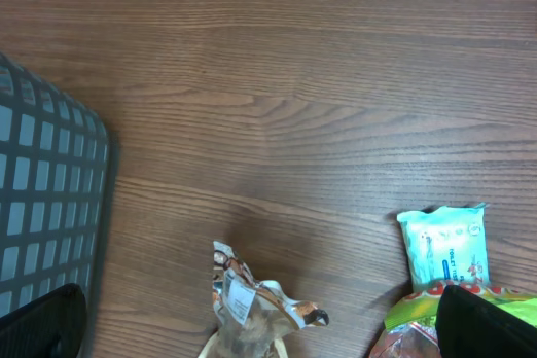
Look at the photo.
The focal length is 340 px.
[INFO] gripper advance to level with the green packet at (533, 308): 12 cm
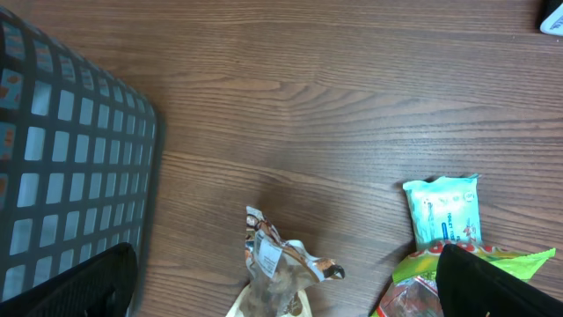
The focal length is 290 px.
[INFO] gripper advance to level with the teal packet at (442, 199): 20 cm
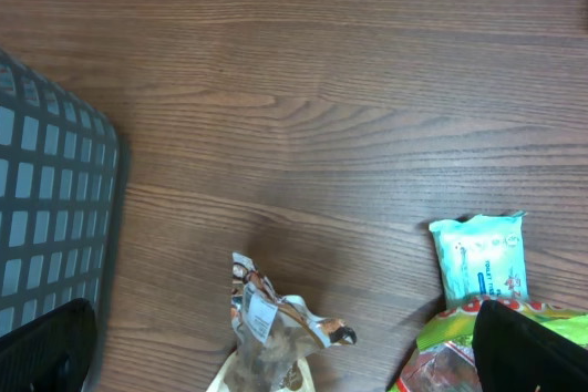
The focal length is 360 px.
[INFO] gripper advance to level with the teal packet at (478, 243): 20 cm
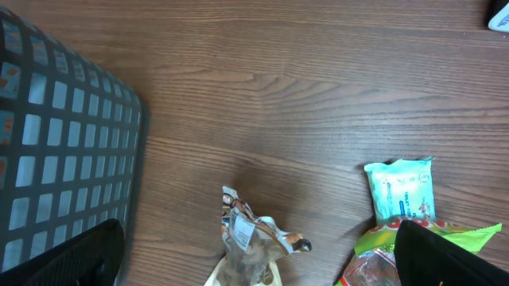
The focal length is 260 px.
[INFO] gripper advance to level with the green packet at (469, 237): 13 cm
